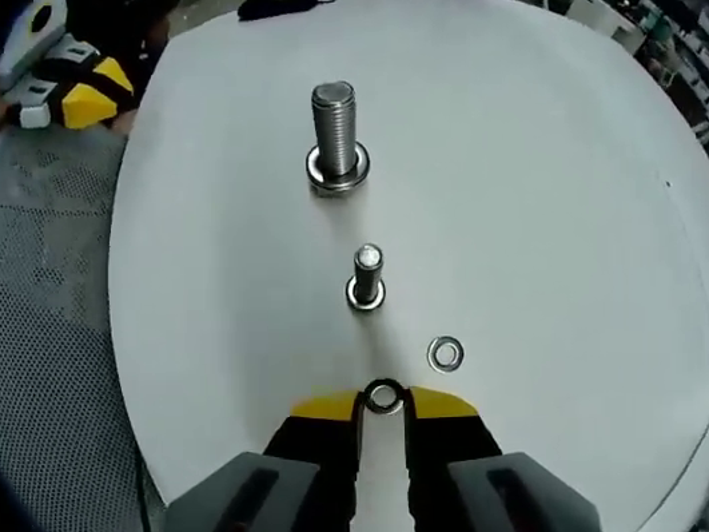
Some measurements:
* **the spot at pixel column 297, row 153 depth (from camera):** 7.0 inches
* **viewer distance to the spot at pixel column 282, row 278:** 6.0 inches
* **Euclidean the spot at pixel column 282, row 278–the spot at pixel column 485, row 234:** 4.8 inches
* **the spot at pixel column 485, row 234 camera range:** 6.2 inches
